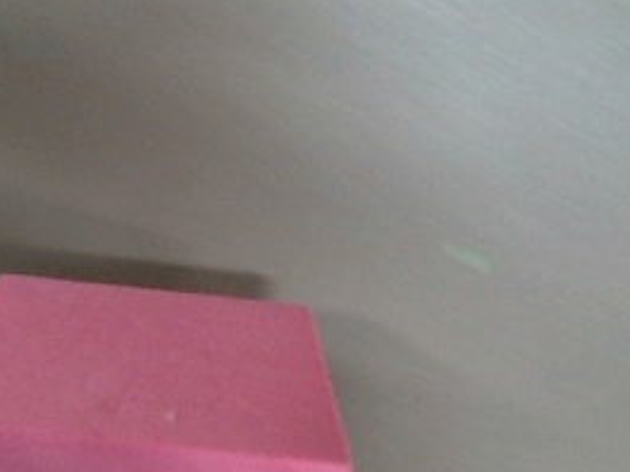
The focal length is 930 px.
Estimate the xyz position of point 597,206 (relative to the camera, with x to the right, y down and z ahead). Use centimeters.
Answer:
(5.7, -0.6, 19.8)

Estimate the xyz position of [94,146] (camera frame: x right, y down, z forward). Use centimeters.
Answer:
(-4.5, -1.8, 18.3)

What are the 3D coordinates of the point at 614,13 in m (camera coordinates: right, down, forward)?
(0.058, -0.044, 0.188)

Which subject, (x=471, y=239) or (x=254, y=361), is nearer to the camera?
(x=254, y=361)

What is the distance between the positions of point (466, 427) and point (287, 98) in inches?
3.22

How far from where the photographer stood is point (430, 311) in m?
0.200

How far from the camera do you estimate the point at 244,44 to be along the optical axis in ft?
0.594

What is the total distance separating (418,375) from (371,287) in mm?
23

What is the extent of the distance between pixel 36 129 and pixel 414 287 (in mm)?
84

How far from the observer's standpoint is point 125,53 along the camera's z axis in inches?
7.04

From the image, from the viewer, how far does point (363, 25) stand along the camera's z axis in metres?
0.183

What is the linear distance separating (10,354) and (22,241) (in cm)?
5.5

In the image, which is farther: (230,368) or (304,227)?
(304,227)

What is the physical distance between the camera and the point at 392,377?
202mm

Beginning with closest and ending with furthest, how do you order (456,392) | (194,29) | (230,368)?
(230,368) < (194,29) < (456,392)

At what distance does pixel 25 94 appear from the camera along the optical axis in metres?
0.179

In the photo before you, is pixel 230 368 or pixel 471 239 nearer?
pixel 230 368

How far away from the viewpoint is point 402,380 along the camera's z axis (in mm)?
203

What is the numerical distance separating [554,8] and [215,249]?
0.082 metres

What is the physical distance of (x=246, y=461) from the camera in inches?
4.74

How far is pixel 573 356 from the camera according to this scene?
0.674ft

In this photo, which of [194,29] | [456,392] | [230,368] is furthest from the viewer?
[456,392]
